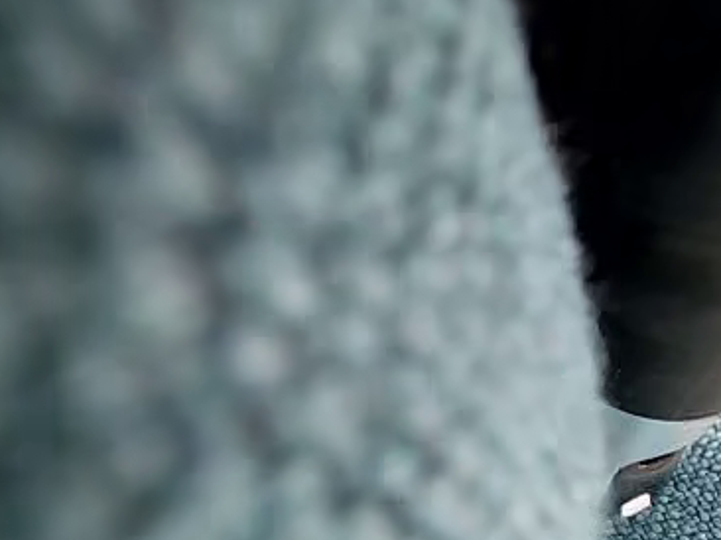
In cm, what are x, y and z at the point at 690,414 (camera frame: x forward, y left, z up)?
(7.7, -4.3, -1.9)

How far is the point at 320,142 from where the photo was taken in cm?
3.7

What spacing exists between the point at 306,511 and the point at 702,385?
5.8cm

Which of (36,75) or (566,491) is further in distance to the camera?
(566,491)

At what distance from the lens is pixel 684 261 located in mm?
60

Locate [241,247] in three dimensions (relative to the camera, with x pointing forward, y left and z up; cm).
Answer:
(3.5, 0.7, 0.1)

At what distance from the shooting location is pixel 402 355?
0.129 ft

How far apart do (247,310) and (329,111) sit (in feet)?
0.042

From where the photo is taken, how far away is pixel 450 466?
42mm

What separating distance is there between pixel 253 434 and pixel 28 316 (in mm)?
13

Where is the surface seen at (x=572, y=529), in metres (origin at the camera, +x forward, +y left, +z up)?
(0.056, -0.020, -0.025)

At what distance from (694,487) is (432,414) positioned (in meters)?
0.073

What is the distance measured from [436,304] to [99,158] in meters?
0.022

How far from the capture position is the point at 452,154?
0.042 m

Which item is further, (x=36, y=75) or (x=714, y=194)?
(x=714, y=194)

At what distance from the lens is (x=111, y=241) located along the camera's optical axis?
0.032 metres

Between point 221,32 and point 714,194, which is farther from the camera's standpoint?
point 714,194

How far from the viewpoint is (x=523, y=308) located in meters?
0.053

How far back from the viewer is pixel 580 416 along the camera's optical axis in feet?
0.191

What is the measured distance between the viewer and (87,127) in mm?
32
